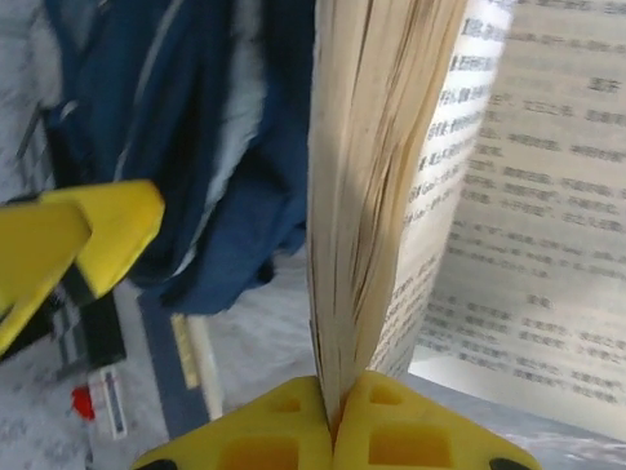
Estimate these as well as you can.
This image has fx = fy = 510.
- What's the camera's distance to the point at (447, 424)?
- 2.8 in
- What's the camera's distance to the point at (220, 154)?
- 10.9 in
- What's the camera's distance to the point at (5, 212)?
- 6.6 in
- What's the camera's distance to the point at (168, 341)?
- 20.2 in
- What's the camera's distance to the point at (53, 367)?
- 32.2 in
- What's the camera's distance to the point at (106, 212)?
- 9.6 in
